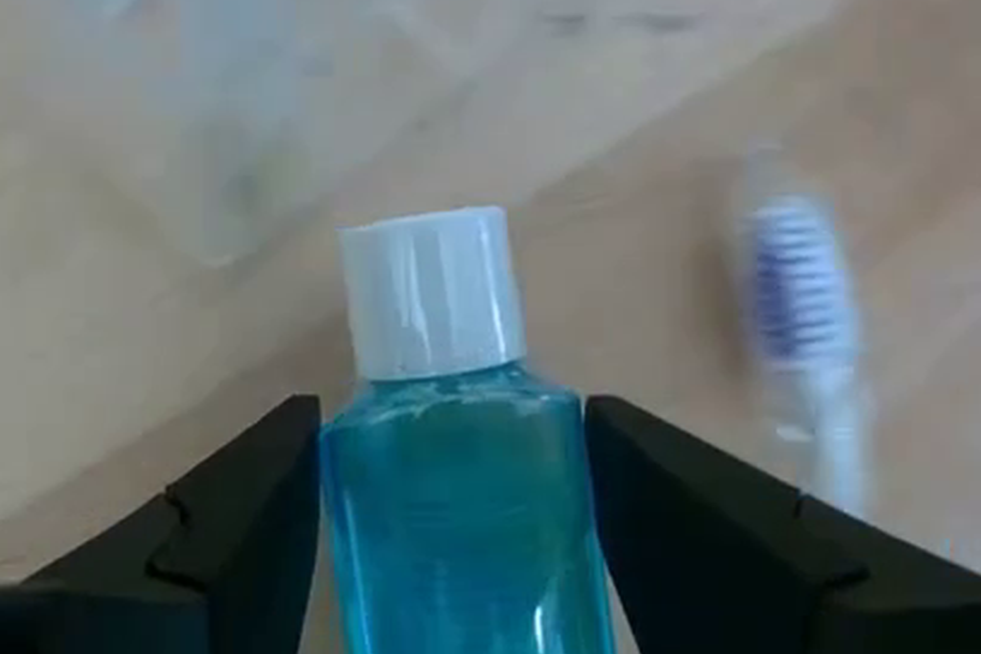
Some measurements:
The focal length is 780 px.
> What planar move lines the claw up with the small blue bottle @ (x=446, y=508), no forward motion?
0.2 centimetres to the left and 0.2 centimetres down
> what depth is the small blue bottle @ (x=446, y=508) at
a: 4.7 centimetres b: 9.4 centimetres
b
